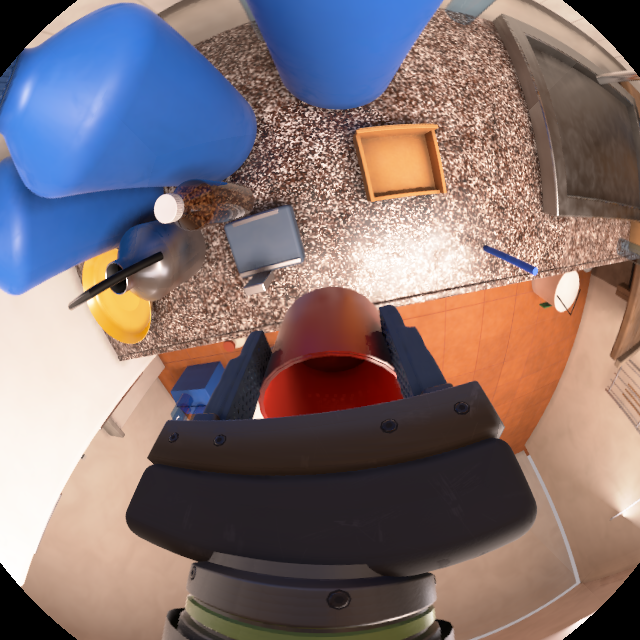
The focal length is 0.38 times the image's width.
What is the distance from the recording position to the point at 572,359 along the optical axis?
5.609 ft

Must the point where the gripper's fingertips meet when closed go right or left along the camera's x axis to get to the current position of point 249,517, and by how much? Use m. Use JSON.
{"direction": "left", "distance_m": 0.018}

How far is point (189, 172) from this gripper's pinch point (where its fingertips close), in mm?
329

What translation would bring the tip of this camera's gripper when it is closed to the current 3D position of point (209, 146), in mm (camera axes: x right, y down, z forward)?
(-158, -253, 101)

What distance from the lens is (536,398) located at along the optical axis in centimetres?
207.0

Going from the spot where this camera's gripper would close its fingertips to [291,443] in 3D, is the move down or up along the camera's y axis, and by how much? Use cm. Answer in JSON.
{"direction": "down", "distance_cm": 2.6}

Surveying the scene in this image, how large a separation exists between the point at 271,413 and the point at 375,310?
10.7cm

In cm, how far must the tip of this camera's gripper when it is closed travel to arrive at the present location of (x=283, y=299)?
41.3

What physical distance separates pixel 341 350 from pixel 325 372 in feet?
0.40

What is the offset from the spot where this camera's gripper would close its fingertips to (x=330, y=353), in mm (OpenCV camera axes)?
(3, 8, -41)

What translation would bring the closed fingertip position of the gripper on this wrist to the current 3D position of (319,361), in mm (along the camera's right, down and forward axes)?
(-2, 31, 69)

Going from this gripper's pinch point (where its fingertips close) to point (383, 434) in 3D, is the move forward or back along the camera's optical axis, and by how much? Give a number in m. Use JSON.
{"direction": "back", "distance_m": 0.099}

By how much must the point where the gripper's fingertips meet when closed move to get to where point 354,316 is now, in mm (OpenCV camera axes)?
(20, -10, -6)

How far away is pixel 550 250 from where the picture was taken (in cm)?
45.2

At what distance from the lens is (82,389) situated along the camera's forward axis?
18.89 inches

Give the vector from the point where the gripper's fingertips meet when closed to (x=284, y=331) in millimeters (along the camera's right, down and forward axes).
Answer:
(-25, 0, 3)

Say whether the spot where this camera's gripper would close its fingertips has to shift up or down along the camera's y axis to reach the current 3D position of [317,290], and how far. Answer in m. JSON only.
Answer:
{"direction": "up", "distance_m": 0.030}

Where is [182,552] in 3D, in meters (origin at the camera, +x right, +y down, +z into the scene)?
(-0.034, 0.057, 0.033)

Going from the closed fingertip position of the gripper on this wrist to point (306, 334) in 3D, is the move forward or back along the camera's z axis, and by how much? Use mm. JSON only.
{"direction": "back", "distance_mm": 22}

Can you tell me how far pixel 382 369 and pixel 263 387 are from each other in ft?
0.33
